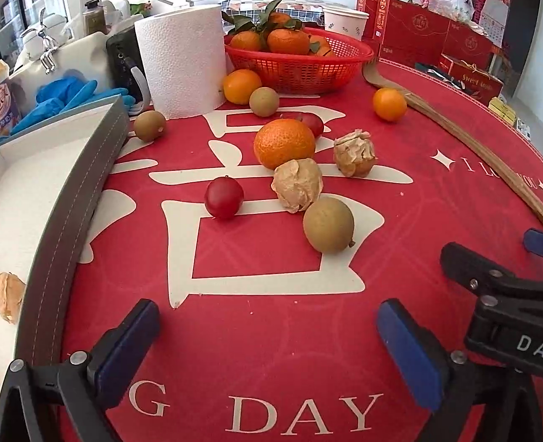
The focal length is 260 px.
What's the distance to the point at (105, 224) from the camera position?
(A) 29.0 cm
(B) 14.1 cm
(B)
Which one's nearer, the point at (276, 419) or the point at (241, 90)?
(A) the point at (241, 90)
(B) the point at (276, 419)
(B)
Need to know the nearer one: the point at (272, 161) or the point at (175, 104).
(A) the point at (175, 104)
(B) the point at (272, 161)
(B)
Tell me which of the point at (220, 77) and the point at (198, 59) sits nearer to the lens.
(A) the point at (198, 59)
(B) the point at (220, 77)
(A)
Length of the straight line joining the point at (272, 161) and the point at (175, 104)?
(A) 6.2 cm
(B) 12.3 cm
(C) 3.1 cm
(B)
